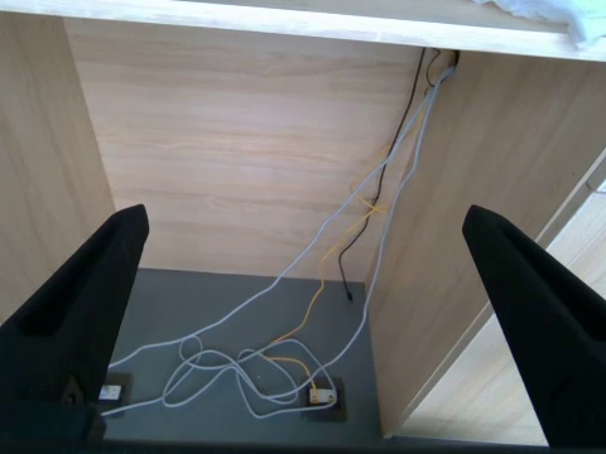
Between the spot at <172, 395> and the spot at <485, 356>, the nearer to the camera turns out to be the spot at <485, 356>.
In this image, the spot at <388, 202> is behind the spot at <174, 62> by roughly 10 in.
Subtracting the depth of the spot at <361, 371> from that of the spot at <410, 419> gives -10 in.
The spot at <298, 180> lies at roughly 42 in from the camera.
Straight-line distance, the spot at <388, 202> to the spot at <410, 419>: 20 in.
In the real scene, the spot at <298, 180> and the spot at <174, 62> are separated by 16 in, point to point.
